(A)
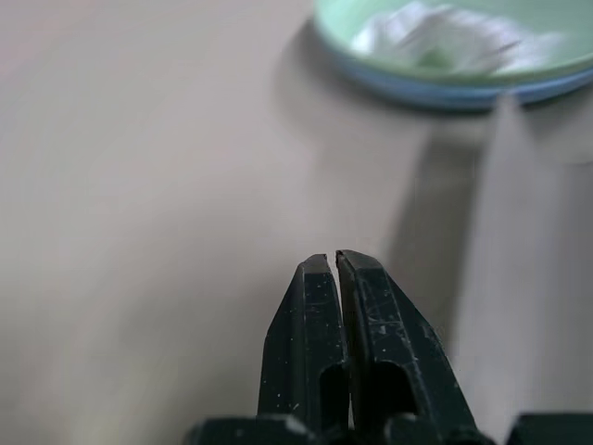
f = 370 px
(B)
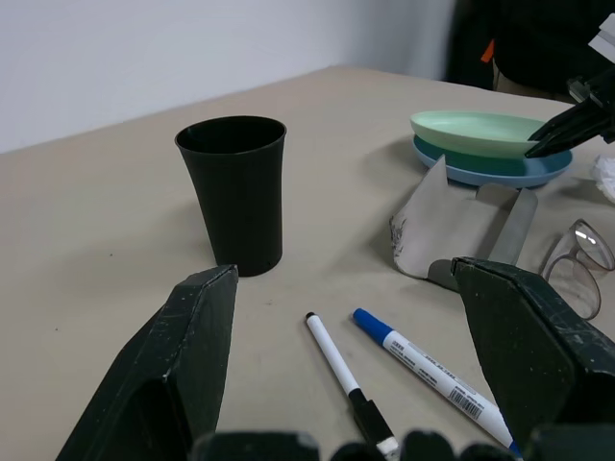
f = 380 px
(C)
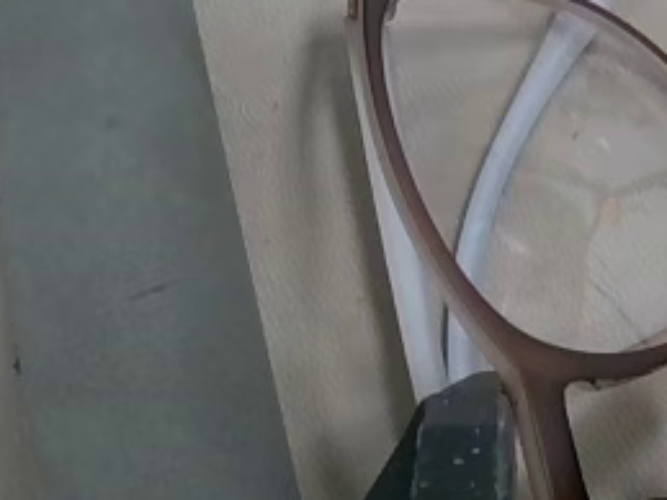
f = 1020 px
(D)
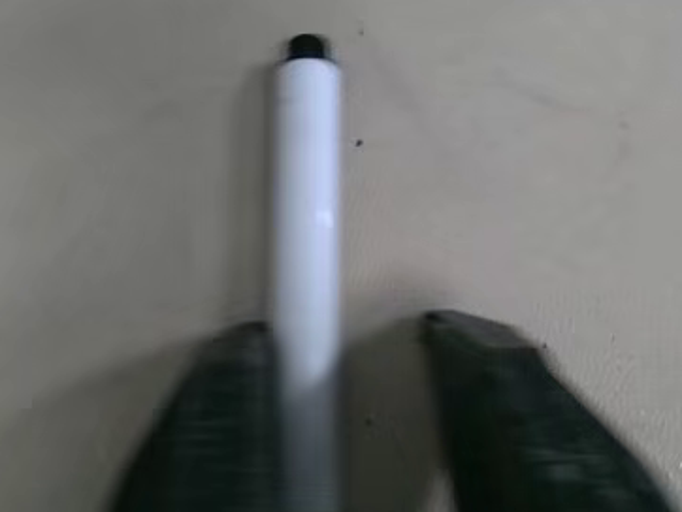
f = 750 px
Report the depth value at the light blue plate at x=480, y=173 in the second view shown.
41.4 cm from the camera.

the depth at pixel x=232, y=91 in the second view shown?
Maybe 80.7 cm.

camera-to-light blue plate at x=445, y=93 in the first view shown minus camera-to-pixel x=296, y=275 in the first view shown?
10.7 cm, approximately.

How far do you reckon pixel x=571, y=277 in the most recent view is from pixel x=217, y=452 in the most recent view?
6.4 cm or so.

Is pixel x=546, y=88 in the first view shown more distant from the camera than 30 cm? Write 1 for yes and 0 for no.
0

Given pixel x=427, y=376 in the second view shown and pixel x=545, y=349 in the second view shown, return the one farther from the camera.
Pixel x=427, y=376 in the second view shown is farther.

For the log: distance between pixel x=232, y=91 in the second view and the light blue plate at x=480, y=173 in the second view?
Somewhere around 57.9 cm.

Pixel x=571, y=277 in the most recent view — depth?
The depth is 11.2 cm.

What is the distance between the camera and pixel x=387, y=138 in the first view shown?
It's roughly 20.2 cm from the lens.

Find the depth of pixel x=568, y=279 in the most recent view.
11.2 cm from the camera.

